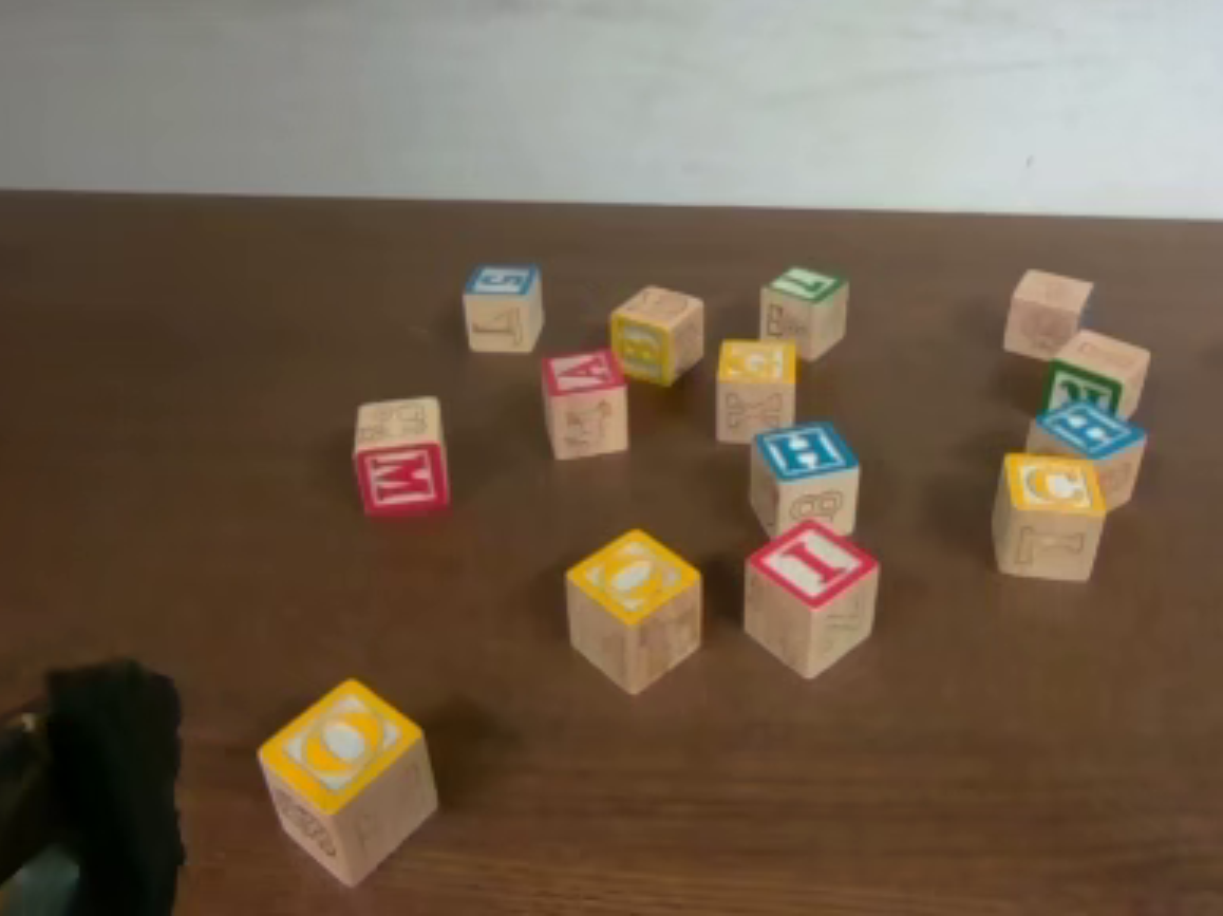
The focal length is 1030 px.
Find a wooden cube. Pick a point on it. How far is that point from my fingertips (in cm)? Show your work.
Where the fingertips would meet: pixel (671, 711), depth ≈ 9.5 cm
Wooden cube: pixel (346, 755), depth ≈ 25.5 cm
Ahead = object depth - fingertip depth = 25.5 - 9.5 = 16.0 cm
Right of the fingertips ≈ -8.2 cm
Down from the fingertips ≈ 6.8 cm
Distance = sqrt(ahead^2 + right^2 + down^2) = sqrt(16.0^2 + (-8.2)^2 + 6.8^2) = 19.2 cm
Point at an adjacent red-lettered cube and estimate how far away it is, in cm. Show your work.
Pixel: (403, 454)
Edge pixels: (394, 400), (406, 511)
Size in pixels = sqrt((406 - 394)^2 + (511 - 400)^2) = 112 px
Physical size ≈ 4.2 cm
Distance = focal length * physical size / size in pixels = 1030 * 4.2 / 112 = 38.6 cm
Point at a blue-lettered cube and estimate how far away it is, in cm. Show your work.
Pixel: (1078, 429)
Edge pixels: (1048, 413), (1135, 476)
Size in pixels = sqrt((1135 - 1048)^2 + (476 - 413)^2) = 107 px
Physical size ≈ 3.8 cm
Distance = focal length * physical size / size in pixels = 1030 * 3.8 / 107 = 36.6 cm
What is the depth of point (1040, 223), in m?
0.606
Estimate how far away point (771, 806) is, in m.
0.277
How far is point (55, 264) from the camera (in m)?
0.572
